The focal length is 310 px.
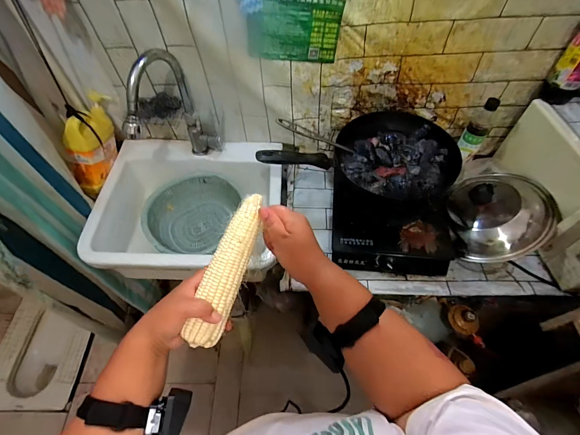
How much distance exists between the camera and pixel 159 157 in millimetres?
932

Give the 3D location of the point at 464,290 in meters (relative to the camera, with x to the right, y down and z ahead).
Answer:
(0.412, 0.172, 0.733)

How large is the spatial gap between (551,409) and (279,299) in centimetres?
82.8

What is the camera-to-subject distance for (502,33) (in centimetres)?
69.8

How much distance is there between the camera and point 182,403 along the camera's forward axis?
0.392 m

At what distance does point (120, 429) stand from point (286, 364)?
1094 mm

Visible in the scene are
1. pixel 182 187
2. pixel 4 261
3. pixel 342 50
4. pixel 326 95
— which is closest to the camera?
pixel 4 261

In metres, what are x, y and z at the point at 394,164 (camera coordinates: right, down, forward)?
(0.253, -0.129, 0.750)

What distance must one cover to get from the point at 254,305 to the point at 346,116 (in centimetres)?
96.1

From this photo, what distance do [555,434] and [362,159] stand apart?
791mm

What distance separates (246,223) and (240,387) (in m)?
1.092

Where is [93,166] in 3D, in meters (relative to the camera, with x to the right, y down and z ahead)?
(-0.511, -0.131, 0.805)

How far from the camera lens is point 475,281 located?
751 mm

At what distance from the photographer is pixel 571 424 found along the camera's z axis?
0.756m

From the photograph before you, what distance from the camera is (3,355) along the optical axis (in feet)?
4.258

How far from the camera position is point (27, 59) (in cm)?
70.5

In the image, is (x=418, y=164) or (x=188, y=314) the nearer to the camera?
(x=188, y=314)

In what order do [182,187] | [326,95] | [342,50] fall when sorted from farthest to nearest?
[182,187], [326,95], [342,50]

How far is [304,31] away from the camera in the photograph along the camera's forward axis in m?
0.688

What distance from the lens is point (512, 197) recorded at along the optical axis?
2.476 ft

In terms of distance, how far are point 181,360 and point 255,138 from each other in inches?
39.02

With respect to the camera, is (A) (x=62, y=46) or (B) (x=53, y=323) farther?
(B) (x=53, y=323)

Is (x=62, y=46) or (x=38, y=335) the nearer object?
(x=62, y=46)
